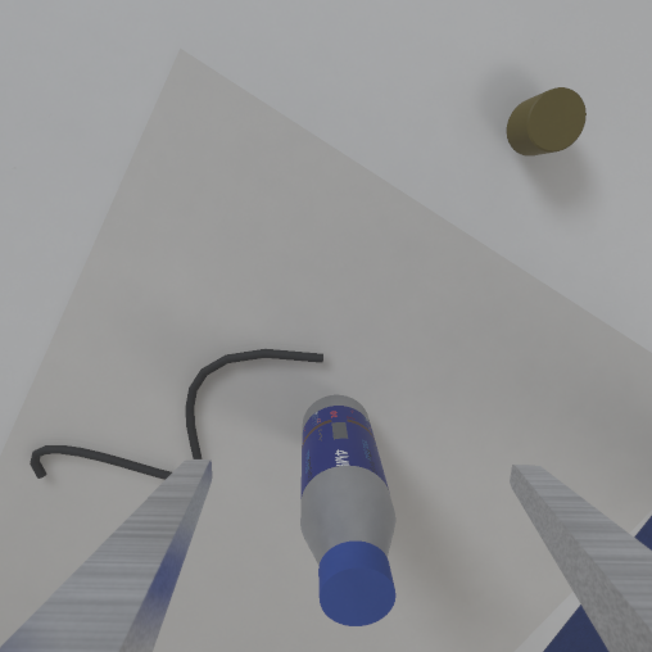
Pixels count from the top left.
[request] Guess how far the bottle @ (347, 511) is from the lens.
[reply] 7.3 inches
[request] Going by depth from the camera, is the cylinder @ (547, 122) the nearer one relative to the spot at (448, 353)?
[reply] yes
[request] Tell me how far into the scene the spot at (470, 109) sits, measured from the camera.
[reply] 9.3 inches
